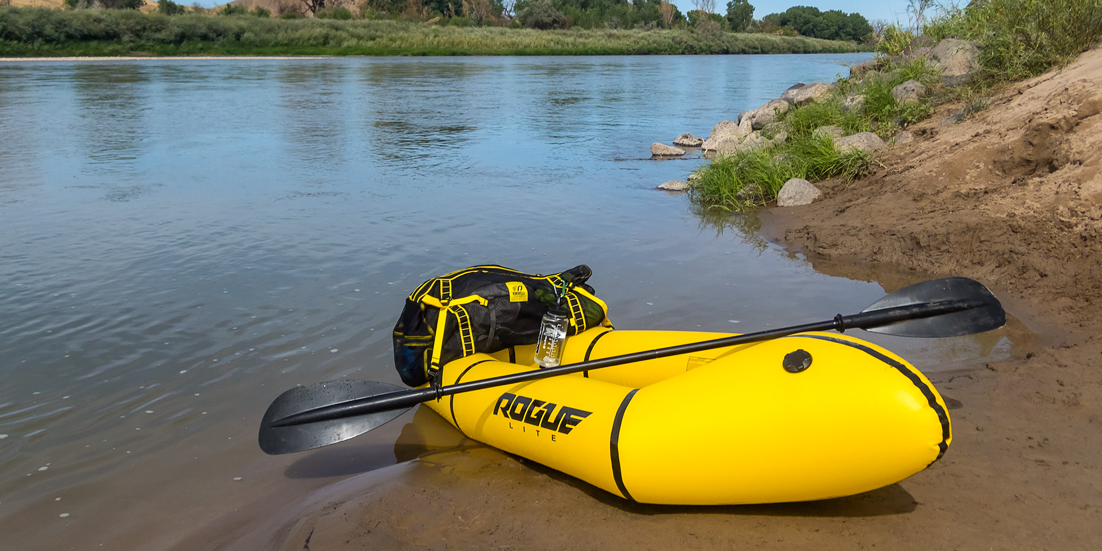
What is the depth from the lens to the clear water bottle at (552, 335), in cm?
331.4
